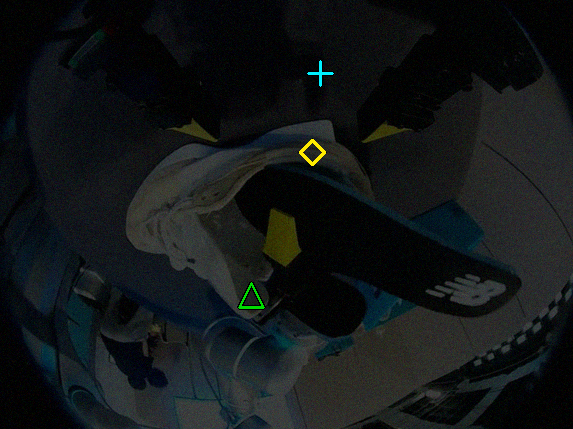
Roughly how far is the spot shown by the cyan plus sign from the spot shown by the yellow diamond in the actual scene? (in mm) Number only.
101
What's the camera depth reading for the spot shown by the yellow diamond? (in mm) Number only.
145
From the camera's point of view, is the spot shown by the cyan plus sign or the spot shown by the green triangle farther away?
spot shown by the cyan plus sign
